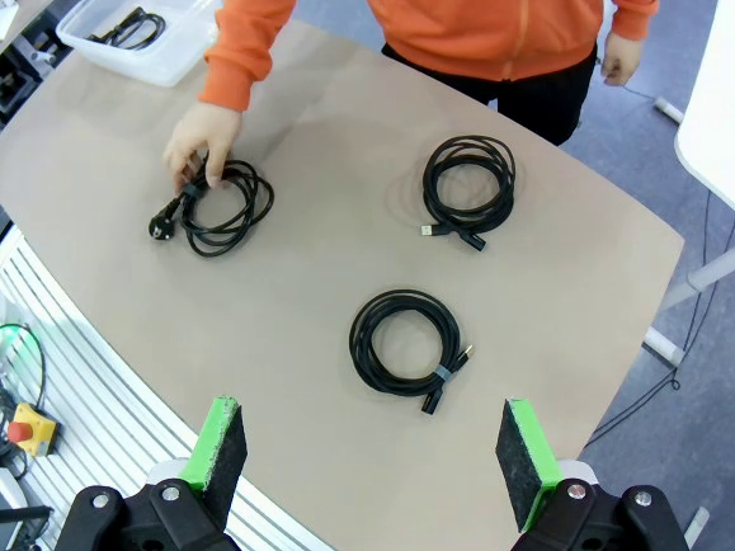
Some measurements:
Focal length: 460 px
Question: Compared to pixel (573,391), how much farther from the lens is pixel (255,163)? I need it in centimetres. A rough figure will do.
Answer: Just about 13 centimetres.

Question: Pixel (248,151) closer than pixel (536,90)? Answer yes or no.
Answer: Yes.

Question: Depth of pixel (595,380) from the viewer? I need it in centimetres. A rough figure will do.
Answer: 51 centimetres or so.

Question: Could you estimate how far pixel (207,285) is from the camera? I need it in centimetres. A rough figure will do.
Answer: That's 59 centimetres.

